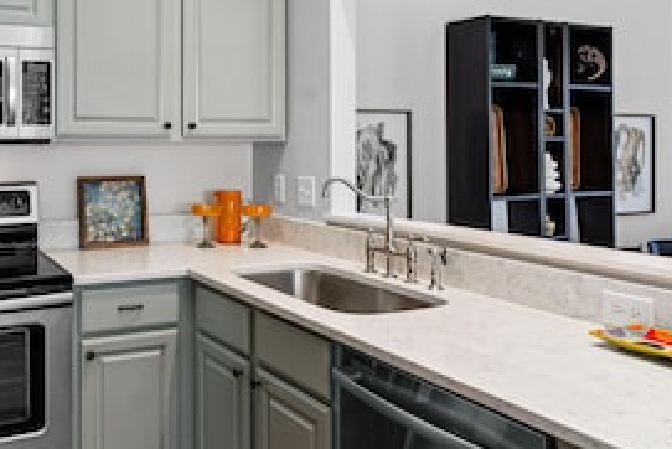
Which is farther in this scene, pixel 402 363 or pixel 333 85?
pixel 333 85

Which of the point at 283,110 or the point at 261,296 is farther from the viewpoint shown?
the point at 283,110

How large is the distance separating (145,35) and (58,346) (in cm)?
123

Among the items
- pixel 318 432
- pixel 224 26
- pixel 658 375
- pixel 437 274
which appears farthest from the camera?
pixel 224 26

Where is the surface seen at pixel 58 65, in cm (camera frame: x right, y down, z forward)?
(-105, -59, 254)

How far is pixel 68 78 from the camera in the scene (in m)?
2.56

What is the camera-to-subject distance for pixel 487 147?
3963 mm

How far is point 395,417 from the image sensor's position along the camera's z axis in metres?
1.78

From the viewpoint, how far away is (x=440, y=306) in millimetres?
2272

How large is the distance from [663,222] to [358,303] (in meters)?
3.45

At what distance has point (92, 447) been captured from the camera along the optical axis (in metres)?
2.51

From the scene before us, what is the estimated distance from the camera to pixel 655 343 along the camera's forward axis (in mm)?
1819

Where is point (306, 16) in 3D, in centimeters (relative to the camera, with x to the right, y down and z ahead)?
(-13, -90, 306)

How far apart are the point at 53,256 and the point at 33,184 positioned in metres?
0.30

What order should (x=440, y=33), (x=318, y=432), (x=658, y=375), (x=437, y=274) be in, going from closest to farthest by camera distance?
(x=658, y=375) → (x=318, y=432) → (x=437, y=274) → (x=440, y=33)

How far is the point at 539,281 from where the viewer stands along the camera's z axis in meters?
2.23

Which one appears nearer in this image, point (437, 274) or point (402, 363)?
point (402, 363)

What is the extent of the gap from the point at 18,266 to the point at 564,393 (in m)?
1.80

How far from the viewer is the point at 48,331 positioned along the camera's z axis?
232 centimetres

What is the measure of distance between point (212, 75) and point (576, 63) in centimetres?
252

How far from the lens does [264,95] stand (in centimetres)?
313

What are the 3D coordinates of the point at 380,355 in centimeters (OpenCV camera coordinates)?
(9, 29, 180)

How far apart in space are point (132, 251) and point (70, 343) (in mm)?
646
